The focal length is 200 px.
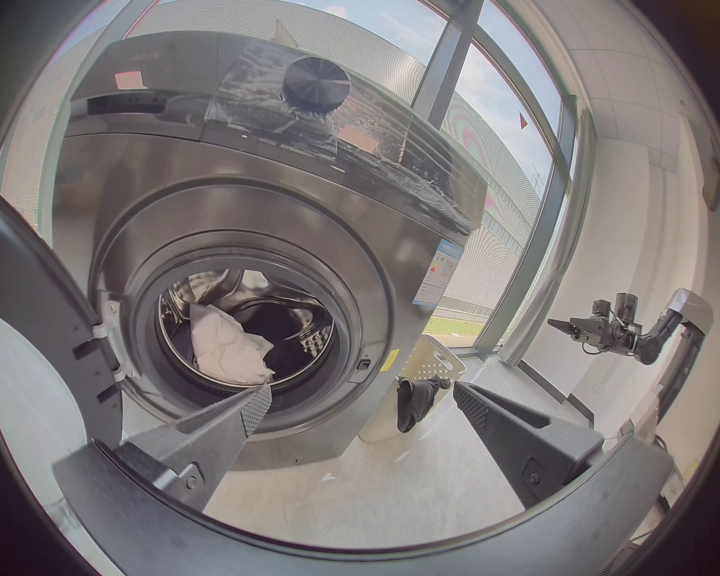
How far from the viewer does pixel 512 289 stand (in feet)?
4.786

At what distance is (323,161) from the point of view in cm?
16.7

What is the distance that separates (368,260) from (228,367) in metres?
0.397

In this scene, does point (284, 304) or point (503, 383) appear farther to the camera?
point (503, 383)

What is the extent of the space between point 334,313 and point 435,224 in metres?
0.186

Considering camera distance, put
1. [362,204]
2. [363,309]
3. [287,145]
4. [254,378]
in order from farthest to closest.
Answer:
[254,378] > [363,309] > [362,204] > [287,145]

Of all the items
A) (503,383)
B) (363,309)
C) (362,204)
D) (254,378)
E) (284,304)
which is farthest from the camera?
(503,383)

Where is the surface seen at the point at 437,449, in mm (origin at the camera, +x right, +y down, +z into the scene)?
(332, 693, 650)

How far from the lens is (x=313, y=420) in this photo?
365mm

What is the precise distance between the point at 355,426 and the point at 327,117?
60.3 cm

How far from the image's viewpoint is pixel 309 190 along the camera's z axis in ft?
0.591

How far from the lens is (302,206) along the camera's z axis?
188mm

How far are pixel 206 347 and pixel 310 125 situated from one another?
19.17 inches

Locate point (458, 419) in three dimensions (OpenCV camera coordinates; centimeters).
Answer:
(52.0, 70.0, 84.5)

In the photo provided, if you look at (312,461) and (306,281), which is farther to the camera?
(312,461)

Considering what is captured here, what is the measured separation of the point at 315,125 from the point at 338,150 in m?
0.032

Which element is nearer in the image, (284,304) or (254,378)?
(254,378)

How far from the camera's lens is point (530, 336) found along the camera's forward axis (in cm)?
149.9

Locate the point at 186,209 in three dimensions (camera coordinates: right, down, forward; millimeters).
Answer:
(-169, -75, 144)

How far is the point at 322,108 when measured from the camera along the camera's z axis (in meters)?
0.138

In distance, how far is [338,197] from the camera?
194mm

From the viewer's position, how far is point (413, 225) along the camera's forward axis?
243 mm

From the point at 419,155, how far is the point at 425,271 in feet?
0.531
